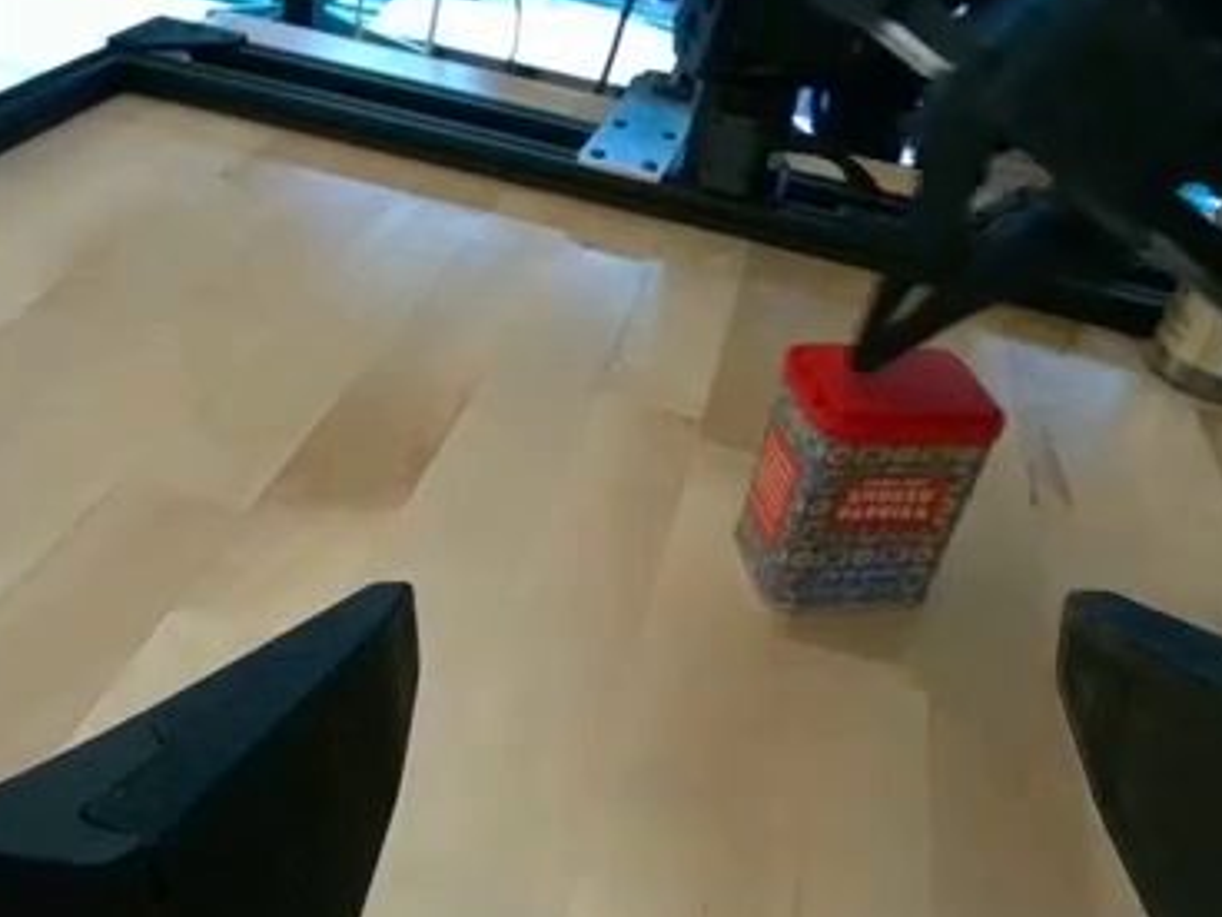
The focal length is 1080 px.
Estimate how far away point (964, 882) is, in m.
0.297
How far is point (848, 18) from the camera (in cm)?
29.4
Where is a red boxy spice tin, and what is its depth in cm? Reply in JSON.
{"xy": [871, 480], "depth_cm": 33.7}
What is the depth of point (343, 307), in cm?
48.3
